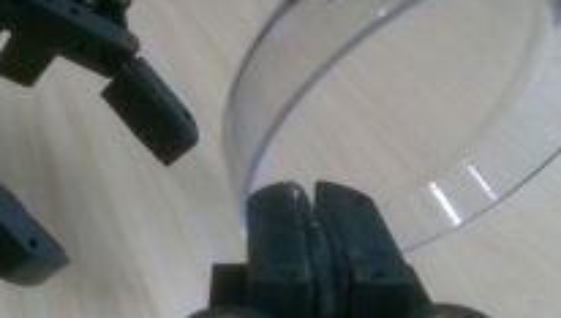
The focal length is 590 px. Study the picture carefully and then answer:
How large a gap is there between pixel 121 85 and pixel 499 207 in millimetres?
224

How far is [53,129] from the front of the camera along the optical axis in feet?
1.048

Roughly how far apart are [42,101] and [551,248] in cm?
29.4

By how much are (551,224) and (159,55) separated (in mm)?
263

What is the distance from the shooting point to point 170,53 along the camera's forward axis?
15.88 inches

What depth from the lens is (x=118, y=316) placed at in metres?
0.237

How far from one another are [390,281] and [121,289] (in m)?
0.196

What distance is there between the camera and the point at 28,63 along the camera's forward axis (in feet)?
0.763

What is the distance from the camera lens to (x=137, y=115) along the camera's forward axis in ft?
0.785

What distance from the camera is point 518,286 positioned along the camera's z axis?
0.970ft

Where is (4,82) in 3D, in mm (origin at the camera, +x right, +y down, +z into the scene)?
(-162, -45, 341)

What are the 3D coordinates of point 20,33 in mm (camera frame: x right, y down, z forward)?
(-98, -47, 220)

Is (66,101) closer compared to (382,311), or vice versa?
(382,311)

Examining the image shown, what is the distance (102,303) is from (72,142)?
0.107 meters

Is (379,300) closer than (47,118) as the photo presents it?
Yes

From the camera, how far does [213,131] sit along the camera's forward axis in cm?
34.5

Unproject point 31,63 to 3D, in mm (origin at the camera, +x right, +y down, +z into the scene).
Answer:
(-99, -38, 233)

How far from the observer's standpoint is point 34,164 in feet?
0.970

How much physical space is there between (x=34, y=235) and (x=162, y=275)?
98 millimetres

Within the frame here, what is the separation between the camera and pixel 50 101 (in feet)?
1.106
